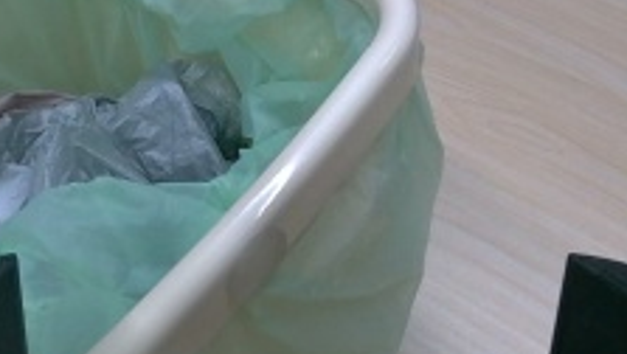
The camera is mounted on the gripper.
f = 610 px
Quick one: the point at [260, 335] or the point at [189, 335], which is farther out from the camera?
the point at [260, 335]
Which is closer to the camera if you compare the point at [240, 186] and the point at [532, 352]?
the point at [240, 186]
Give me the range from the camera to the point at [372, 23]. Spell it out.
six inches
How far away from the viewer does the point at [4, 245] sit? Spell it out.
six inches
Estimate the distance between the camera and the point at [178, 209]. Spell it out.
seven inches
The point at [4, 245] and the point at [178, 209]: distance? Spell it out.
two inches
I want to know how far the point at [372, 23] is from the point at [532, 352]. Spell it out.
six inches
